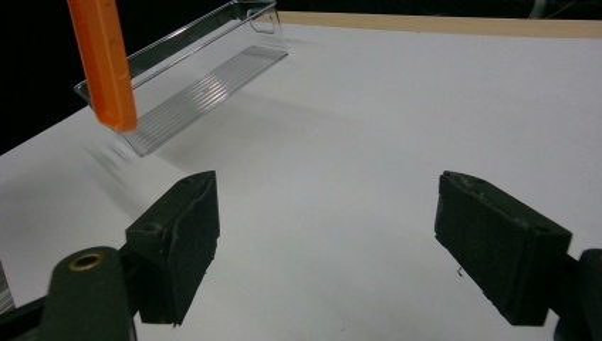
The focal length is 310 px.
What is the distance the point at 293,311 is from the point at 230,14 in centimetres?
42.6

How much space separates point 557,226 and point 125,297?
85mm

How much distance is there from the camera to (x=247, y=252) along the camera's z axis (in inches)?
8.97

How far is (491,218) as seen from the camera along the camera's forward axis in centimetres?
7.5

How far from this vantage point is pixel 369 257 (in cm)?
20.2

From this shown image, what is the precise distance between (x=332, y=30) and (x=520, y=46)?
0.823ft

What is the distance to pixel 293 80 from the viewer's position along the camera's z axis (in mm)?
393

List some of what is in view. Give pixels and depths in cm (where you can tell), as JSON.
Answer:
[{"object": "clear tray", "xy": [192, 78]}, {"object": "case", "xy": [102, 57], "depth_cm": 21.7}]

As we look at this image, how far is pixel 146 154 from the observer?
0.354 meters

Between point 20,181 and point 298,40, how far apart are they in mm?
419

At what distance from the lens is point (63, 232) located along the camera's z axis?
0.294 metres

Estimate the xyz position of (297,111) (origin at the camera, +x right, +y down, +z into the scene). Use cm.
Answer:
(-0.3, -6.4, 34.1)

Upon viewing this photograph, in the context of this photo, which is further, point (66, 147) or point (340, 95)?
point (66, 147)

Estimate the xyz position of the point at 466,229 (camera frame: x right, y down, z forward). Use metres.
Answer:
(0.046, 0.016, 0.084)

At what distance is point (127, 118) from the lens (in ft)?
0.739

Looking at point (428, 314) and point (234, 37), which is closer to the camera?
point (428, 314)

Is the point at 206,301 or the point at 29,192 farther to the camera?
the point at 29,192

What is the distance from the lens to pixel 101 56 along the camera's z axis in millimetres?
217
